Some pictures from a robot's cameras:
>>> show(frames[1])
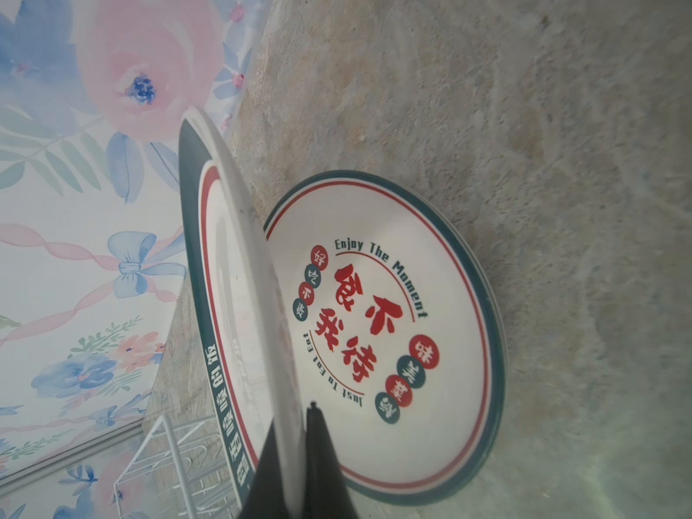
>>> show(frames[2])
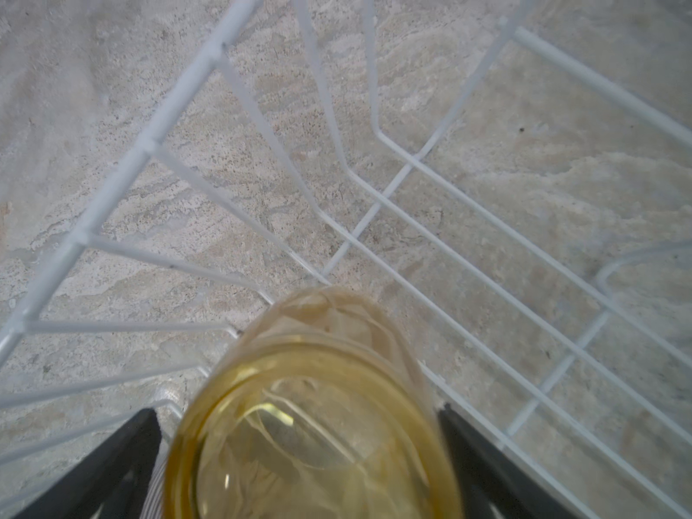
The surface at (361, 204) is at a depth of 18.0 centimetres.
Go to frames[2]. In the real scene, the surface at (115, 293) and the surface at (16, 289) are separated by 7.8 centimetres, point to point.
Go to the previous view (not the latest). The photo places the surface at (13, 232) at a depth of 26.6 centimetres.
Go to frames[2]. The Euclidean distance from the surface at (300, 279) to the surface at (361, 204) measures 5.7 centimetres.
